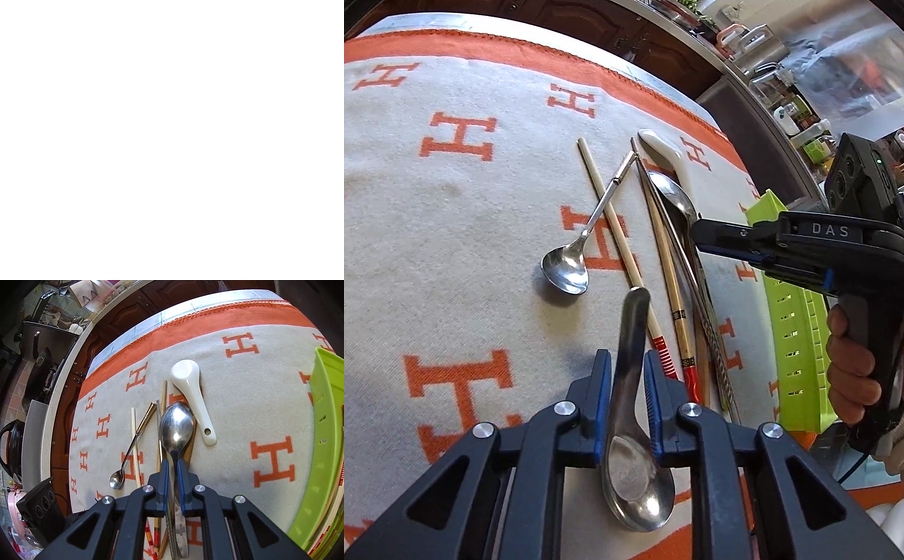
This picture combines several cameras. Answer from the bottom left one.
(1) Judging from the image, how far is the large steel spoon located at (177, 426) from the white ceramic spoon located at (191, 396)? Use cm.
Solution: Roughly 4 cm.
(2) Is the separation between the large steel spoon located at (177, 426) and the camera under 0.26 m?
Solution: Yes.
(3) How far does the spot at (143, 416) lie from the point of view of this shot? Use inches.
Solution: Roughly 7 in.
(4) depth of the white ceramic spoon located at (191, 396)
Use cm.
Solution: Roughly 14 cm.
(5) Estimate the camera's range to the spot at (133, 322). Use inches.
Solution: Roughly 23 in.
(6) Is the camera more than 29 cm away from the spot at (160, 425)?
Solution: No.
